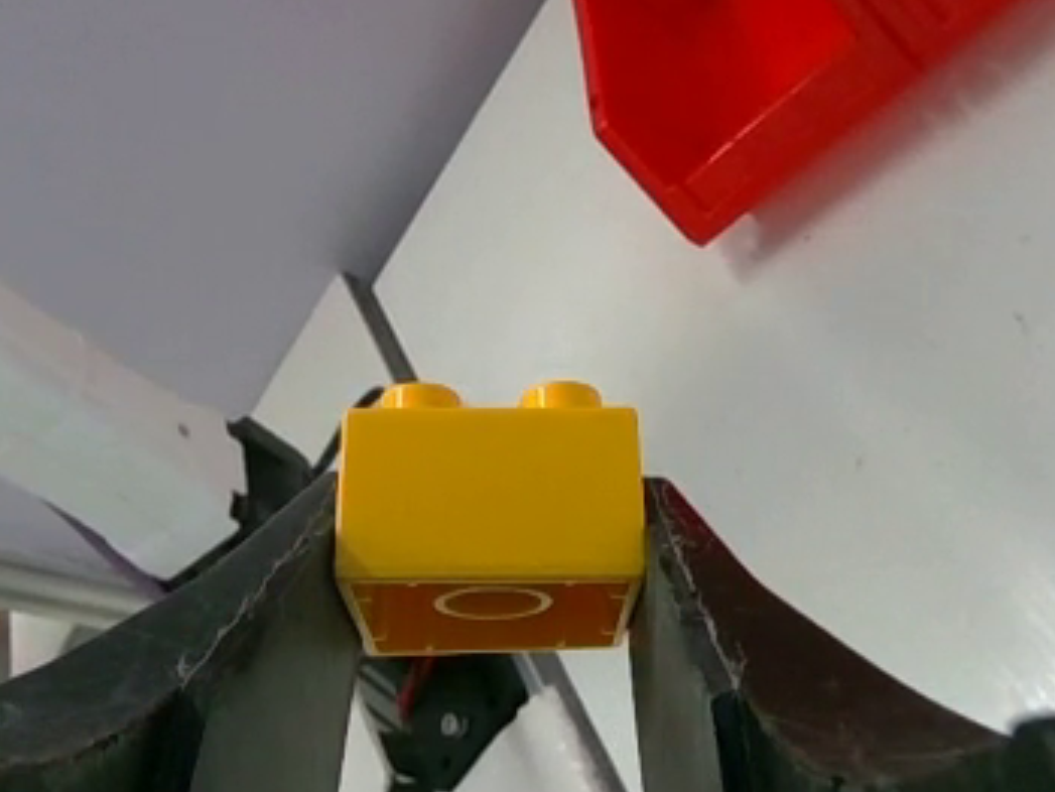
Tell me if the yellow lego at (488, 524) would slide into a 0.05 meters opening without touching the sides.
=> yes
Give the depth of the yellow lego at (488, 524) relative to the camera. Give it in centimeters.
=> 12.7
